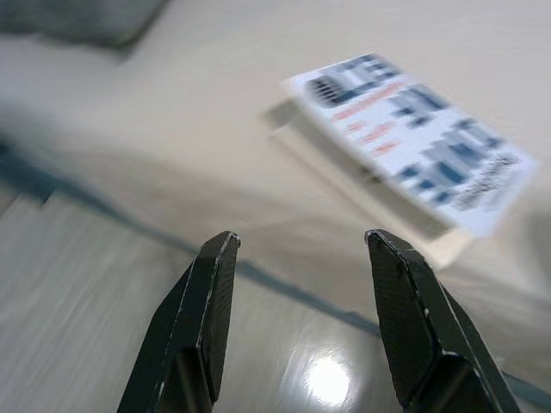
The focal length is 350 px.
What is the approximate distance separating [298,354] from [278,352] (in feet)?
0.13

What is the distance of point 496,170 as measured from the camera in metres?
0.28

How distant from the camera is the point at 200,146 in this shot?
37.9cm

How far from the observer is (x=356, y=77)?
317 mm

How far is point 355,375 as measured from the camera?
2.179 feet

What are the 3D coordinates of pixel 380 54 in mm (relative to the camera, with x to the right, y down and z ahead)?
(111, -169, 387)

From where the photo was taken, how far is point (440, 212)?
0.27 metres

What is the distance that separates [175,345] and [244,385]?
67.3cm

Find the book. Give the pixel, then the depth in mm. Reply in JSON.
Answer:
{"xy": [413, 138], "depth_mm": 285}

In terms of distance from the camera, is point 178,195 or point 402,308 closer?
point 402,308

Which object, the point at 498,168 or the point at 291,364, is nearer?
the point at 498,168

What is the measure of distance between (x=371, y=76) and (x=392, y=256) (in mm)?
273

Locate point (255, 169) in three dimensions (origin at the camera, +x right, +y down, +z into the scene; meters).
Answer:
(-0.026, -0.038, 0.360)

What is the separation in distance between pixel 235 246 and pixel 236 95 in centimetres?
32.3

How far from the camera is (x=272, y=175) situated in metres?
0.35

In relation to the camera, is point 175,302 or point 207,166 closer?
point 175,302

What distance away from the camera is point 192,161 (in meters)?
0.38

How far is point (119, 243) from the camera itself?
0.81 metres
